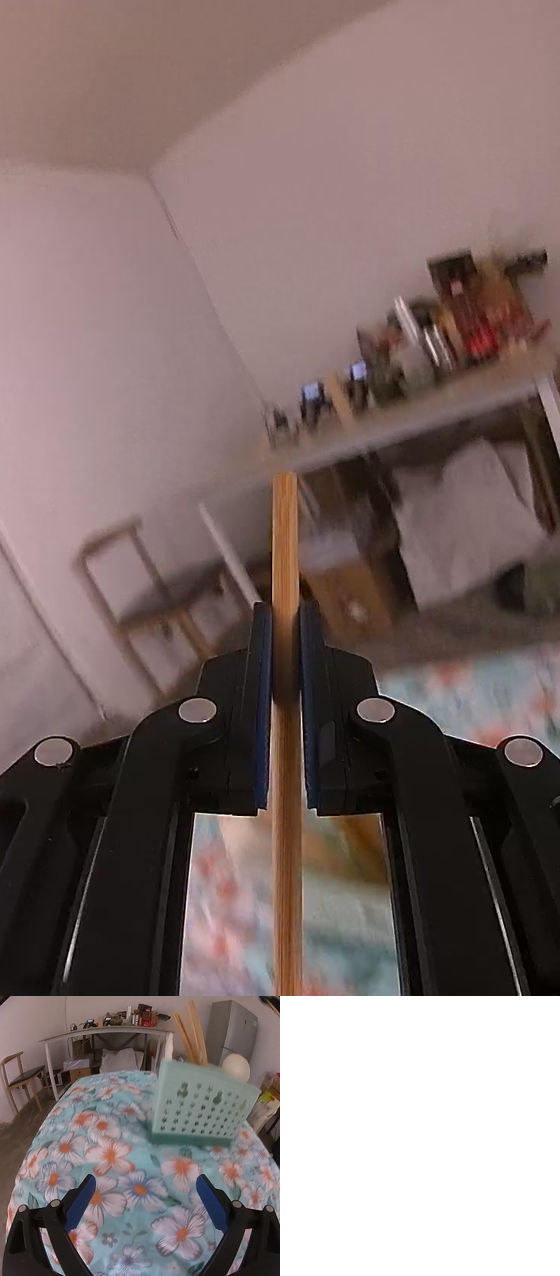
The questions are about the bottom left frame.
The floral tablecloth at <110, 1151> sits 19 centimetres from the camera.
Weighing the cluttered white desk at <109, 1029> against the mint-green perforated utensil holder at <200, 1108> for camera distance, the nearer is the mint-green perforated utensil holder.
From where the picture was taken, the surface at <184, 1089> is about 16 centimetres away.
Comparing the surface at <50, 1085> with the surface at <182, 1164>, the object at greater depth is the surface at <50, 1085>.
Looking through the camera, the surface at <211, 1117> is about 19 centimetres away.
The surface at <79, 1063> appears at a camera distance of 110 centimetres.
